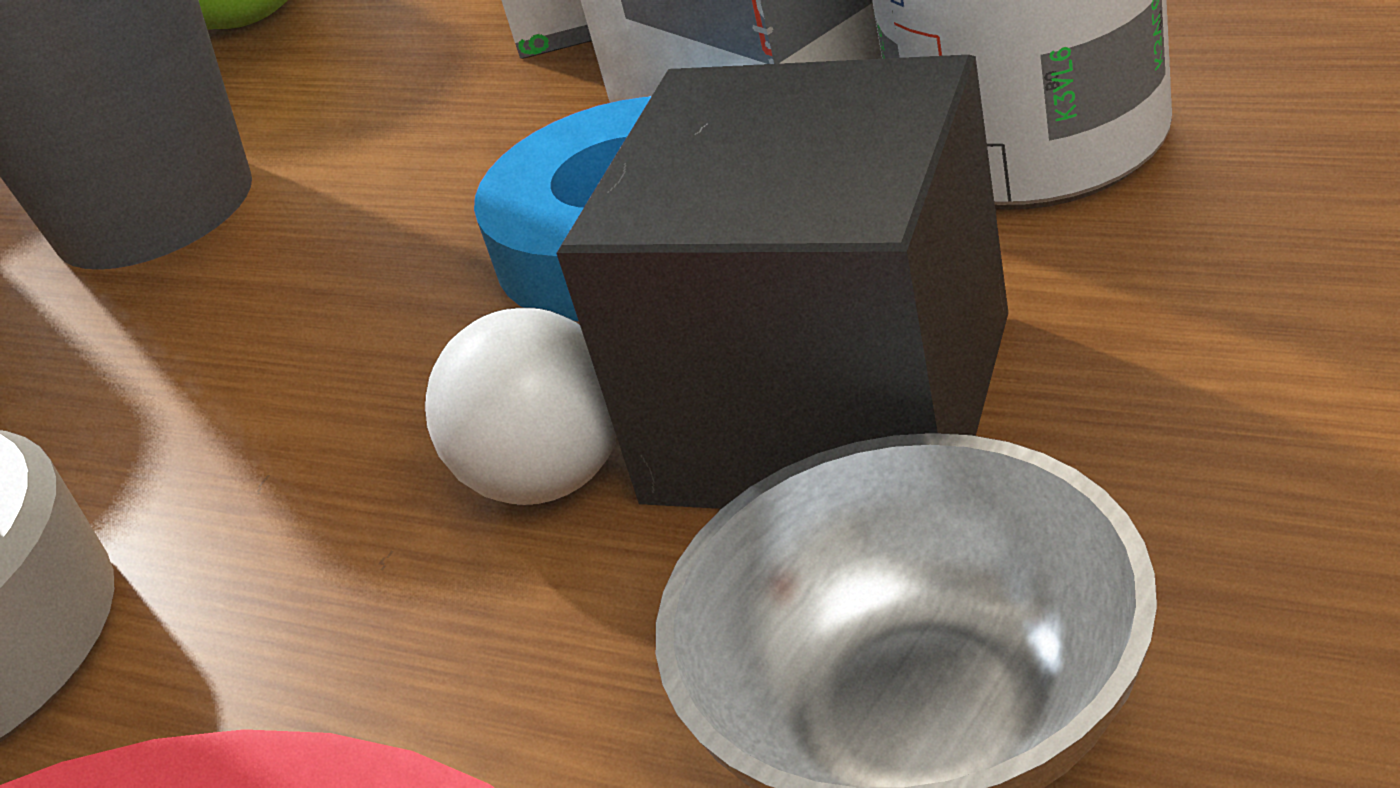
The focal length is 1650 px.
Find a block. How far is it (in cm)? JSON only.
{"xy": [790, 268], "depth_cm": 28.3}
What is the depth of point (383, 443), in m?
0.371
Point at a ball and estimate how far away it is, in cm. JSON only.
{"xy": [519, 407], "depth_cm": 31.6}
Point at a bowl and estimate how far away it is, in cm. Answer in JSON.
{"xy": [908, 619], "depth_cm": 29.0}
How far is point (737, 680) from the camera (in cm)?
27.7
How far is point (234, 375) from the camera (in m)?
0.406
